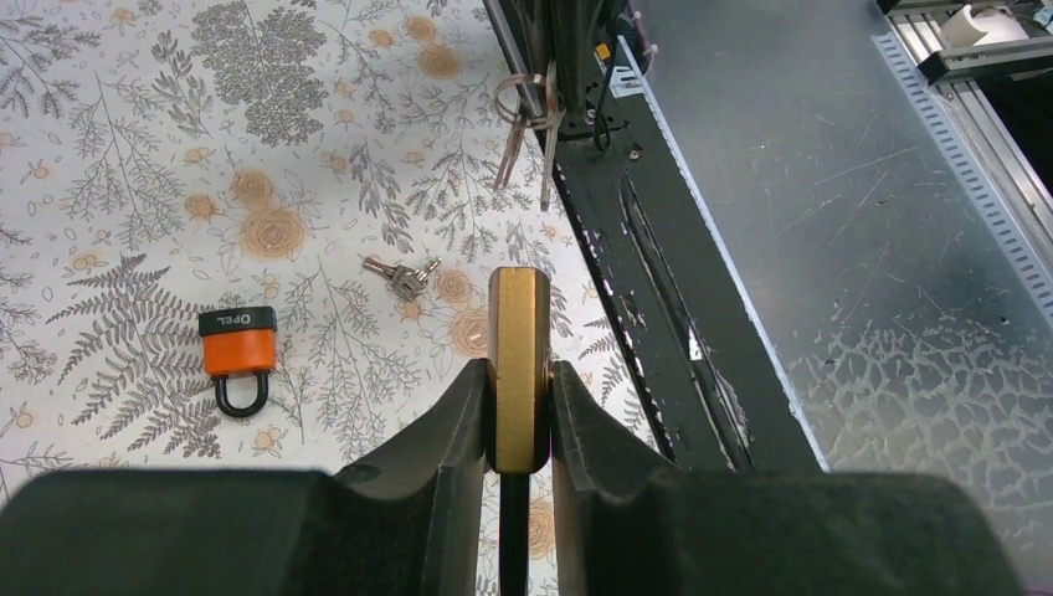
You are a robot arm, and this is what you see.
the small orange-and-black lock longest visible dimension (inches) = 2.8
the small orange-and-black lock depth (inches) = 13.9
